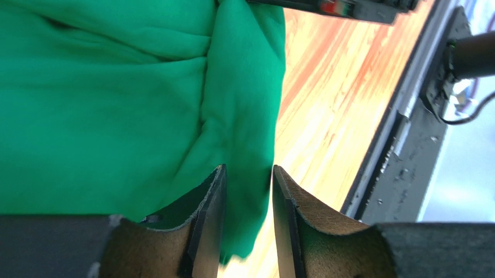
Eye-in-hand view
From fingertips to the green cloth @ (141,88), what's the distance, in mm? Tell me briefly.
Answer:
That's about 85mm.
